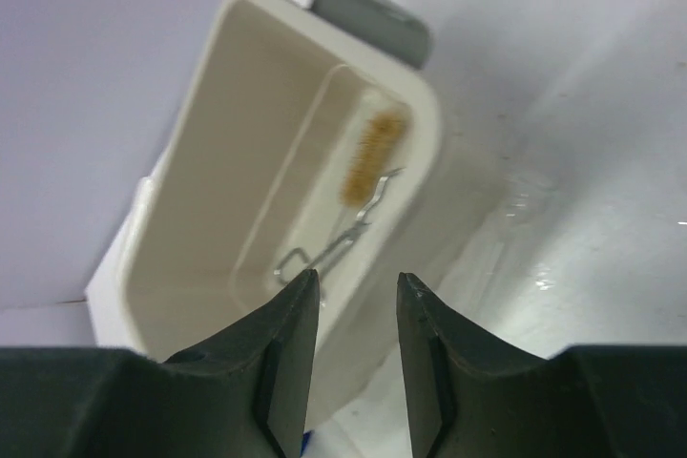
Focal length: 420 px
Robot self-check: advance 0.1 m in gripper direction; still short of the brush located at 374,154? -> yes
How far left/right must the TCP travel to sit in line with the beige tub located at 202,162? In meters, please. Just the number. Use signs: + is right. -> -0.129
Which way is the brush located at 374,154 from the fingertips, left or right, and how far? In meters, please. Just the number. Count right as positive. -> +0.011
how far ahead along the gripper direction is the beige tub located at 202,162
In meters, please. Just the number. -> 0.175
